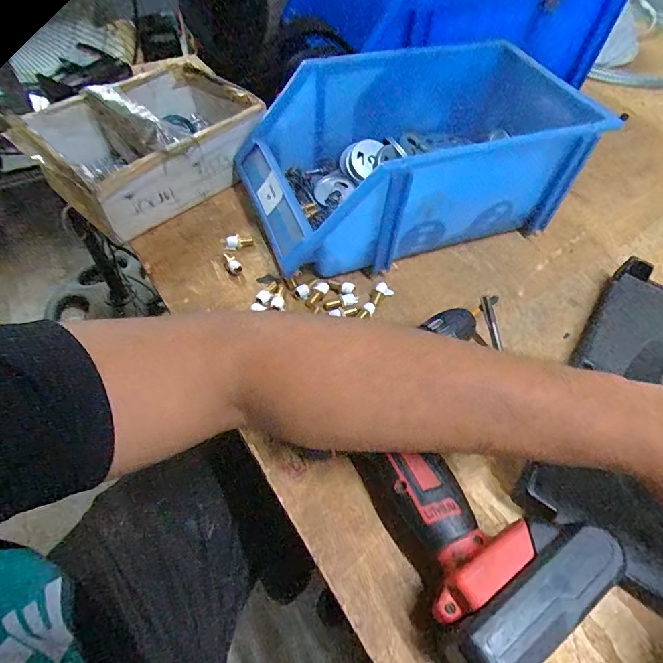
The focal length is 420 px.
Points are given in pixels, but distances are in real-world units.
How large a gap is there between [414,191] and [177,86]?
1.121ft

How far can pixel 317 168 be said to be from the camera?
1.612 ft

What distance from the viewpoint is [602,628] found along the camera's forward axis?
27.0 centimetres

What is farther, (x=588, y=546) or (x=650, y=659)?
(x=650, y=659)

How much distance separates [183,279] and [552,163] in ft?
1.234

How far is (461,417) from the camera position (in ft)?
0.760

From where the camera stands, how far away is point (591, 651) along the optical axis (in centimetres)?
26.3

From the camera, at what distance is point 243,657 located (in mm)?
894

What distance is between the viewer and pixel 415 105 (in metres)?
0.481

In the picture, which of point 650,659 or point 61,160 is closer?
point 650,659

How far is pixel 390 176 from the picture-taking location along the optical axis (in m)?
0.324

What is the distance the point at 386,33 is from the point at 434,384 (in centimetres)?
39.8

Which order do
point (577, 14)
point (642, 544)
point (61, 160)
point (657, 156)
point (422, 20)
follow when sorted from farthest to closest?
point (657, 156) > point (577, 14) > point (422, 20) > point (61, 160) > point (642, 544)

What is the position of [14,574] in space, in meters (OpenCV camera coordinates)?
(-0.178, 0.137, 0.234)

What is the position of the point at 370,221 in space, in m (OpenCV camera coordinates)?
(0.034, -0.097, 0.363)

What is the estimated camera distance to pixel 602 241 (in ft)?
1.598

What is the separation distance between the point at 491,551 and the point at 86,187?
0.427m

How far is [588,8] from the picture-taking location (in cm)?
53.5

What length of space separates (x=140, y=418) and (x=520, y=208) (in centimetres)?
40.9

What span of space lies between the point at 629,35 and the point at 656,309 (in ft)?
2.079

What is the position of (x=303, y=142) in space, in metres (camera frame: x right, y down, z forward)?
(-0.032, -0.211, 0.461)

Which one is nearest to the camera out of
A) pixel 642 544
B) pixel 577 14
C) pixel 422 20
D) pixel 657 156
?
pixel 642 544

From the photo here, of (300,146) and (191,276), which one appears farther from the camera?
(300,146)
